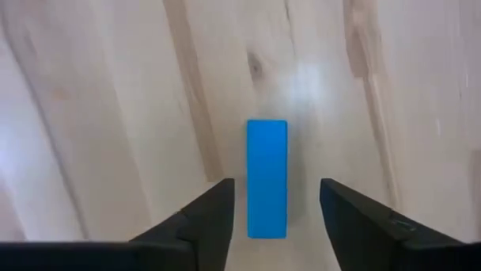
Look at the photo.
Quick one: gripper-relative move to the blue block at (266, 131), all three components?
Left by 0.2 in / up by 0.4 in / forward by 1.9 in
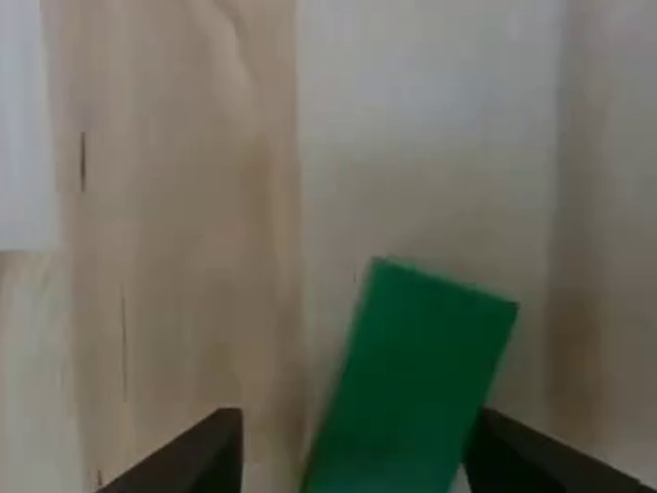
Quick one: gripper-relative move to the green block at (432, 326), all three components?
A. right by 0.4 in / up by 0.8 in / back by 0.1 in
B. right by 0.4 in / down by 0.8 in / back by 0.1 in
A
